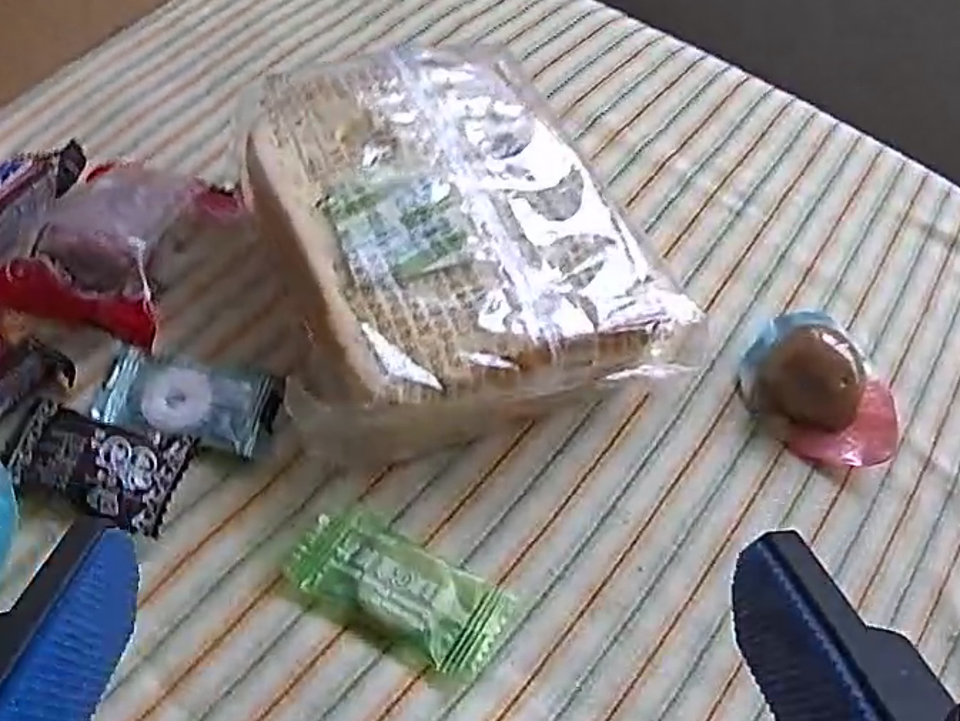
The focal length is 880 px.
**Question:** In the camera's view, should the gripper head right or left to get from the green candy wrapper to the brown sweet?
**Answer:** right

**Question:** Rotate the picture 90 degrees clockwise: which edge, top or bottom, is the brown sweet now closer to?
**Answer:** bottom

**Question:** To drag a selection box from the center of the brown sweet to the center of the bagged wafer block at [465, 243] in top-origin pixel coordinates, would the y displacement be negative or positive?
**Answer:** negative

